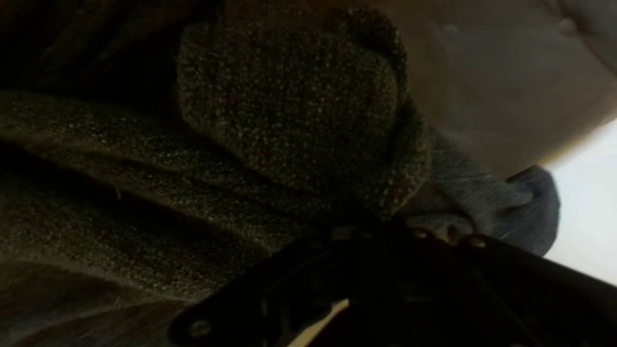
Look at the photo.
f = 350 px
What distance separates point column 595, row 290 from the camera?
96 millimeters
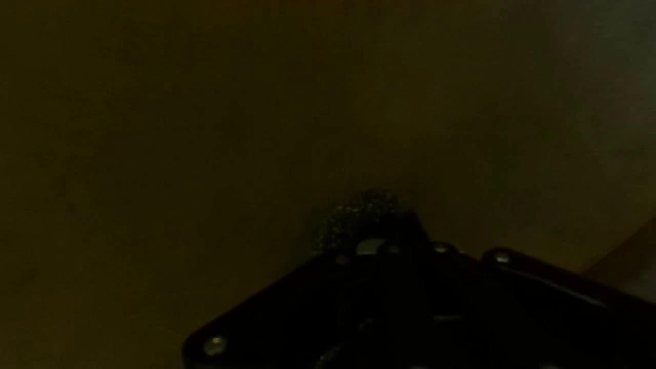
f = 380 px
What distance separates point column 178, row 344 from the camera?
178 millimeters
